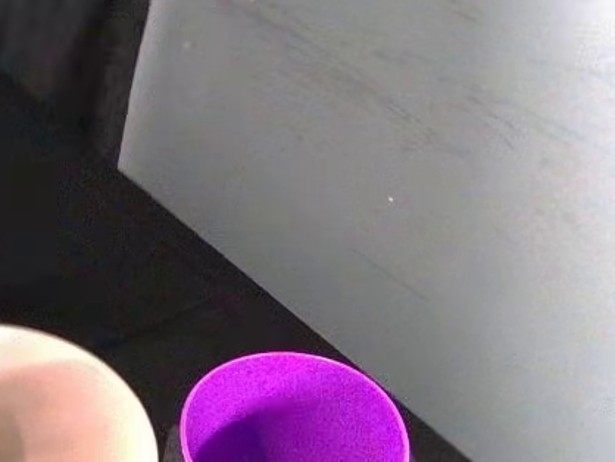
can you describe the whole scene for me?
a bright purple cup-like object and a pale pinkish rounded one poke in at the bottom of the view. behind them is a big plain grey surface with some faint scuffs and a few small specks. the left side is mostly black, with a dark area in the upper corner.
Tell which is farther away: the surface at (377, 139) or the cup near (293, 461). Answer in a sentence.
The surface at (377, 139) is further away.
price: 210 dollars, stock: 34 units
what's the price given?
210 dollars
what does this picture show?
it shows a purple cup-like object and a pale pinkish rounded one in front of a scuffed grey surface and a dark area.
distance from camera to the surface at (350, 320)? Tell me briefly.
Depth: 32.7 in.
